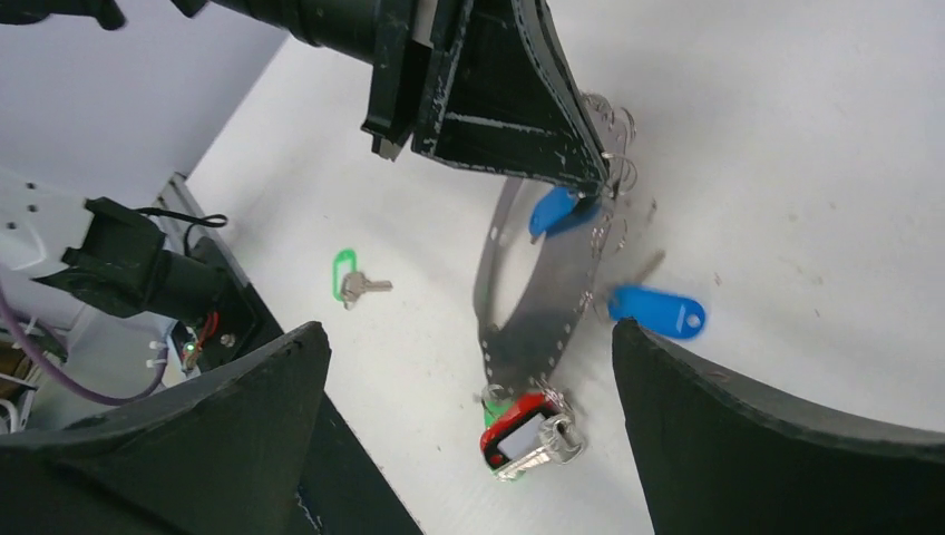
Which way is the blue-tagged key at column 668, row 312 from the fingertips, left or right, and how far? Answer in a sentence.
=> The side-to-side move that centers the gripper on the blue-tagged key at column 668, row 312 is 10.4 centimeters right.
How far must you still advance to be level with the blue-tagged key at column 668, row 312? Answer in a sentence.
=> For the fingertips to be even with the blue-tagged key at column 668, row 312, the arm must advance 6.3 centimeters.
